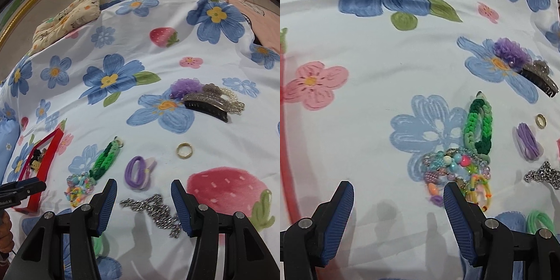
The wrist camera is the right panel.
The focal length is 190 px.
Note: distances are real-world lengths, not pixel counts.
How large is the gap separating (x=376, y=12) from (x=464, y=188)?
1.008 ft

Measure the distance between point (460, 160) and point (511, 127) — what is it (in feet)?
0.324

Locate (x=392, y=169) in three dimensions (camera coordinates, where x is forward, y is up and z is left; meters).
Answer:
(0.171, -0.026, 0.025)

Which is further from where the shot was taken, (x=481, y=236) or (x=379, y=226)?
(x=379, y=226)

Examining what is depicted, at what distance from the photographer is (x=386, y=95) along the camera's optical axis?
207 mm

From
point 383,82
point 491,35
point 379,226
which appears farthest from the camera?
point 491,35

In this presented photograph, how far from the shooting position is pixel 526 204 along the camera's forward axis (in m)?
0.189

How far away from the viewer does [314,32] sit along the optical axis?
8.89 inches

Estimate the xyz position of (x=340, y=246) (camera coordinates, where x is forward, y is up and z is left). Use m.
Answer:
(0.124, -0.083, 0.059)

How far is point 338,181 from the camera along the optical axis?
15.2 cm

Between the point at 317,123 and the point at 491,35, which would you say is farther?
the point at 491,35

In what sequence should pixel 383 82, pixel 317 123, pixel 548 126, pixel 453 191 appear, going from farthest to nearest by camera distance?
pixel 548 126 > pixel 383 82 > pixel 317 123 > pixel 453 191

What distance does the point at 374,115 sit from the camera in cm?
19.2

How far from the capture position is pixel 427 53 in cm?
26.0

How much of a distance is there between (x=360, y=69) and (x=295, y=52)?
10.4cm

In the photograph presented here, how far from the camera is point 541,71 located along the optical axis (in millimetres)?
305

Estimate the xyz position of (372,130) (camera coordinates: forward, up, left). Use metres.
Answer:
(0.184, 0.009, 0.046)

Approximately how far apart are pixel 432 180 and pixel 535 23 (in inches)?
24.27

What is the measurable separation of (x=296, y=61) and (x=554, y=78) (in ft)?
1.851

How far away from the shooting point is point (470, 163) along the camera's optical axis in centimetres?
19.3

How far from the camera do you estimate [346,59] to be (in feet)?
0.717

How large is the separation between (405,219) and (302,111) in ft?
0.485

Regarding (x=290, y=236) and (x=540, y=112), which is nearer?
(x=290, y=236)
